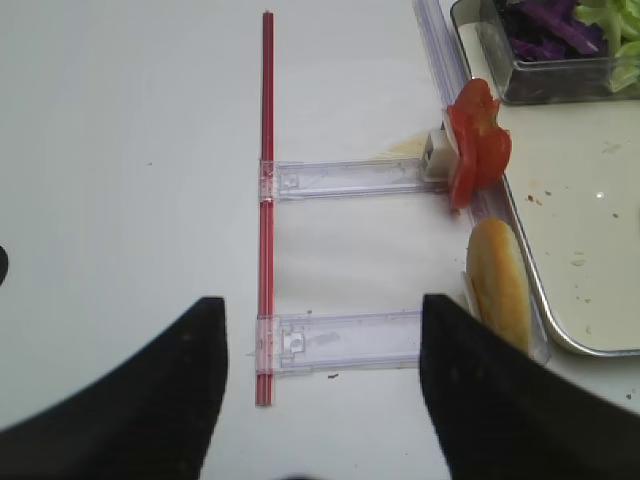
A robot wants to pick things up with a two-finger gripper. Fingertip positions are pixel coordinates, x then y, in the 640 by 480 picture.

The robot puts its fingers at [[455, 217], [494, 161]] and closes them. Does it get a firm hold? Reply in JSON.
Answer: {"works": false, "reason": "finger_hits_object"}

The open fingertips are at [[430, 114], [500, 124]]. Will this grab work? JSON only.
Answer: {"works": true}

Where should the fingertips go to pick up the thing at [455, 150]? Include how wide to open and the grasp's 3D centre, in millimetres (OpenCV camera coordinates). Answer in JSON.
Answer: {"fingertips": [[403, 143], [519, 156]], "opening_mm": 89, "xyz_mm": [109, -52, 385]}

